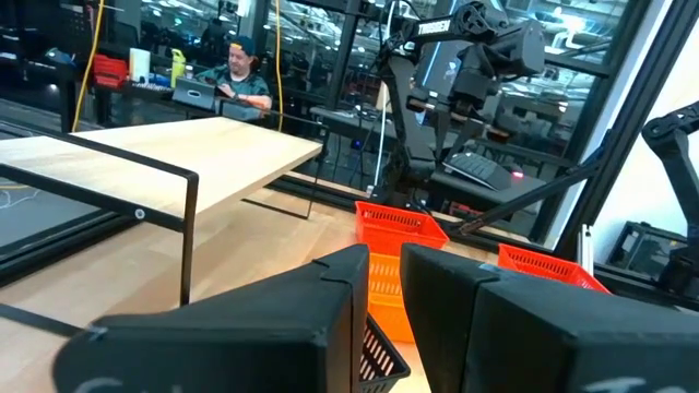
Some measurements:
Operator: Give a pixel on the seated person, and its distance along the optical axis in m. If something is missing from the image, reply "not visible".
Robot: x=243, y=87, 2.22 m
Operator: Measure point x=244, y=61 to point x=295, y=100, straight line. Give it in m.
Robot: 0.40 m
Operator: Can you tell if point x=296, y=43 is more than 1.7 m away from the camera?
Robot: Yep
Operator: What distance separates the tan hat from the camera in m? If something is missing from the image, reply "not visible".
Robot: not visible
